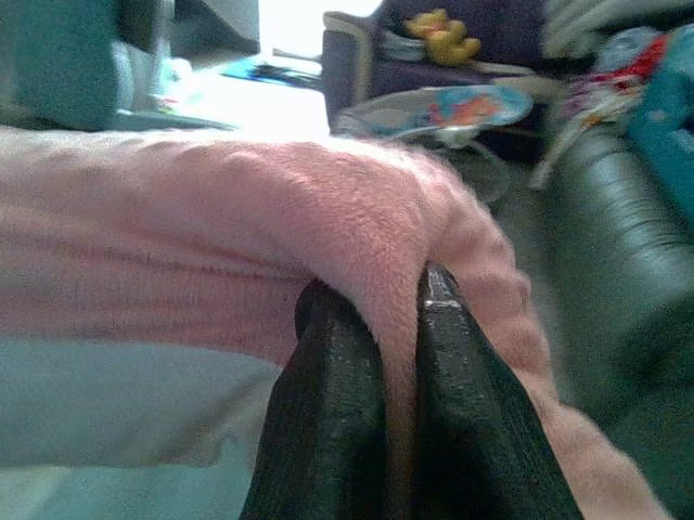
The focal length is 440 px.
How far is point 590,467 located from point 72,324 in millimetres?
129

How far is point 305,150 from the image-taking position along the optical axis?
0.318 feet

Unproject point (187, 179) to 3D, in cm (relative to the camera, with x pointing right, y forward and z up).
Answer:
(-3.8, 10.3, 1.8)

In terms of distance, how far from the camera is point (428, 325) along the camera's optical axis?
65mm

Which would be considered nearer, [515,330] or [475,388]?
[475,388]

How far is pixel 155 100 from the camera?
0.906 metres

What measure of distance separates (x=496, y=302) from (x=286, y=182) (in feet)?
0.230

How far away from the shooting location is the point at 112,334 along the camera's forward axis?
0.108 metres

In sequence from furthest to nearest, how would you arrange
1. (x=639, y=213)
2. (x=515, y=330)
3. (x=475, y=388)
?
(x=639, y=213) > (x=515, y=330) > (x=475, y=388)

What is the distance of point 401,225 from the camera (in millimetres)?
77

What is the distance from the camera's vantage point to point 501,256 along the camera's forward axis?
0.132 metres

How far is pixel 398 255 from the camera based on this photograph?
0.071 metres

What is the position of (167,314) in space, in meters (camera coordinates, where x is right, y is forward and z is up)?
(-0.044, 0.108, -0.015)

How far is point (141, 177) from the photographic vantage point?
0.109 m

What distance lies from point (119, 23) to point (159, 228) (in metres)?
1.005

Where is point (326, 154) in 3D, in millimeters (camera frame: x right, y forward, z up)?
(-4, 95, 22)

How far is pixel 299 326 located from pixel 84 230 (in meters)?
0.069

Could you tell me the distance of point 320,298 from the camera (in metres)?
0.072

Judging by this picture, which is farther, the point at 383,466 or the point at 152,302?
the point at 152,302

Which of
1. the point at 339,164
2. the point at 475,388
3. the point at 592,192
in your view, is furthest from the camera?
the point at 592,192

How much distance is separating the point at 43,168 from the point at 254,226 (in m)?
0.070

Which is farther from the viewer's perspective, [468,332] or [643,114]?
[643,114]
